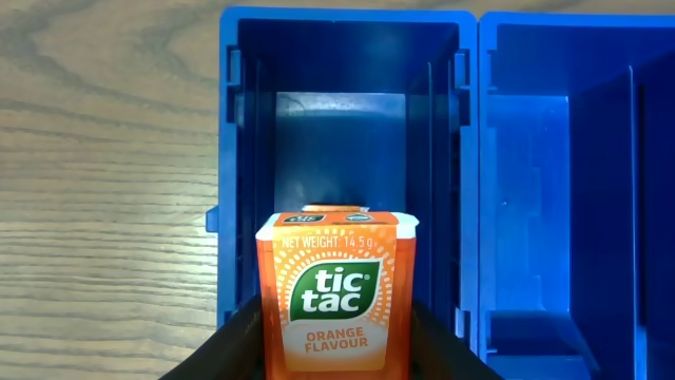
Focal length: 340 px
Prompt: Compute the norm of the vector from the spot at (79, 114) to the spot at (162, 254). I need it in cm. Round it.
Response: 10 cm.

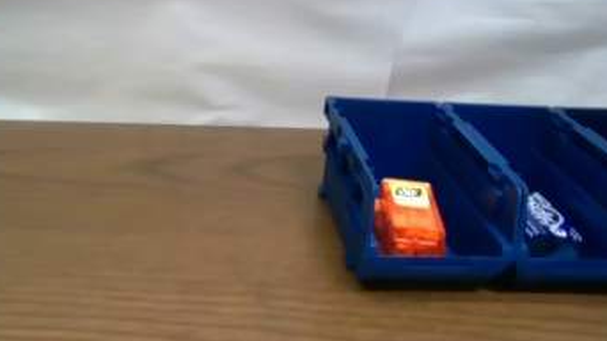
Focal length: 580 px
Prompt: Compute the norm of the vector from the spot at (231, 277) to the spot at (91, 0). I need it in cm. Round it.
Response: 32 cm.

